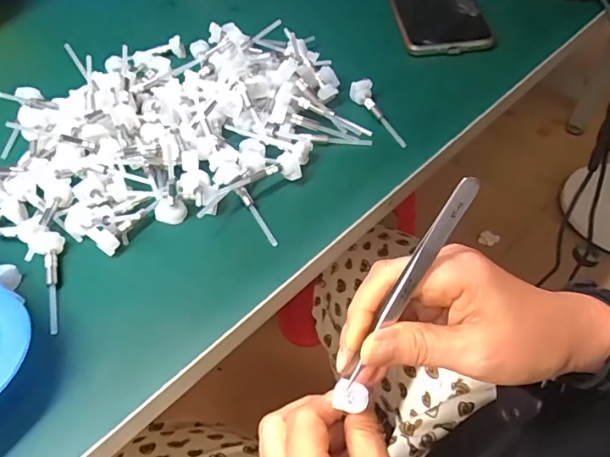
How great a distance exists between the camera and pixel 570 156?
1.281m

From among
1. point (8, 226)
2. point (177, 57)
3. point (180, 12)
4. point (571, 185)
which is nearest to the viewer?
point (8, 226)

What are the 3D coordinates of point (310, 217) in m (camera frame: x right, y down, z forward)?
(0.004, -0.008, 0.314)

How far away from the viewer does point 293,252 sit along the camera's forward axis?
29.9 cm

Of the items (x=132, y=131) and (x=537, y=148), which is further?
(x=537, y=148)

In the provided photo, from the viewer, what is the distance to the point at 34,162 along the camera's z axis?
337 millimetres

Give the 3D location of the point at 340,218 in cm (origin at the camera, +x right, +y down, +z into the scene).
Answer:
(2.3, -0.6, 31.4)

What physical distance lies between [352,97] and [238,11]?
0.193 meters

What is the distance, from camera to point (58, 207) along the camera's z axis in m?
0.322

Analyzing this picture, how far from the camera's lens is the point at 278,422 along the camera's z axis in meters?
0.265

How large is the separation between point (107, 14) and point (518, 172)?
42.62 inches

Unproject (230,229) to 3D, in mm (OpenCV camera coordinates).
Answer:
(-48, 1, 312)

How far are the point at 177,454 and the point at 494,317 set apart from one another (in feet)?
1.253

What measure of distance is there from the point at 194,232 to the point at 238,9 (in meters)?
0.284

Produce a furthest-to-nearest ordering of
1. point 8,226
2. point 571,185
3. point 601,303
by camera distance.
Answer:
point 571,185 > point 8,226 > point 601,303

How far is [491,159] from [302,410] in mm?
1118

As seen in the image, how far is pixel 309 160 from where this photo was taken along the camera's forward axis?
1.126 ft

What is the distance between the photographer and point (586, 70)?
1138 millimetres

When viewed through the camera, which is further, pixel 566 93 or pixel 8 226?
pixel 566 93

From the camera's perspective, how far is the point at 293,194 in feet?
1.062

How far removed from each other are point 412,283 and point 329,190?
11.3 centimetres

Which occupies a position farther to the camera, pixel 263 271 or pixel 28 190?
pixel 28 190

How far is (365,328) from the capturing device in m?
0.243
